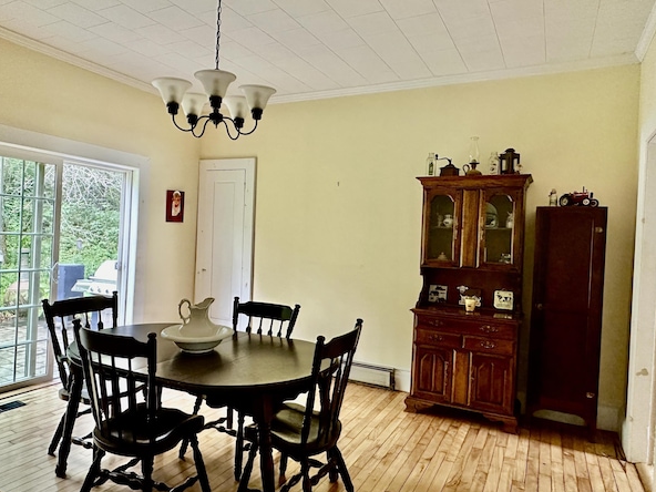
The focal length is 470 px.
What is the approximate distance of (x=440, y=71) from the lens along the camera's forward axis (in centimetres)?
406

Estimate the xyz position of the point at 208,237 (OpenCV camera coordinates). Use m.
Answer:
(-1.39, -0.10, 5.43)

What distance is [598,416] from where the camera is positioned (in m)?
3.71

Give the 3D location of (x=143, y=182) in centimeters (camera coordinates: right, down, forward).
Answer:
(-191, -66, 482)

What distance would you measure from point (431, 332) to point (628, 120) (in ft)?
7.35

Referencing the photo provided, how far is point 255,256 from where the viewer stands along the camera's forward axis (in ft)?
16.9

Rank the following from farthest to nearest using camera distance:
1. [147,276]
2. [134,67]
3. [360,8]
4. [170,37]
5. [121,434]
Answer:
[147,276], [134,67], [170,37], [360,8], [121,434]

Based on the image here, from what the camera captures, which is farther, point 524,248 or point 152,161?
point 152,161

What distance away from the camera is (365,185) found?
15.0 feet

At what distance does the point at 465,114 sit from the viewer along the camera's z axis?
4.18 meters

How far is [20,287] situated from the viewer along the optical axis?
3.86 m

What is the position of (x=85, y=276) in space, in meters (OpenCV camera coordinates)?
(-2.32, 0.29, 4.45)

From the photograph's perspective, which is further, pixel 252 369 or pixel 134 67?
pixel 134 67

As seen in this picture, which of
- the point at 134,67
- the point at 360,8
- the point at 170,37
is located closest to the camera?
the point at 360,8

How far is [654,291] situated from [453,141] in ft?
6.46

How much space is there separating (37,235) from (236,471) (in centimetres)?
268

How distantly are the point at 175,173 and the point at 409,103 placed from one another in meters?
2.65

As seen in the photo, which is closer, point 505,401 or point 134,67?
point 505,401

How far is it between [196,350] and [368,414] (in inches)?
70.8

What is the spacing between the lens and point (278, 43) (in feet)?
11.7

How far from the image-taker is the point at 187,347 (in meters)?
2.55

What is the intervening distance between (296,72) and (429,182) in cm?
155

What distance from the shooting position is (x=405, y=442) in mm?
3313
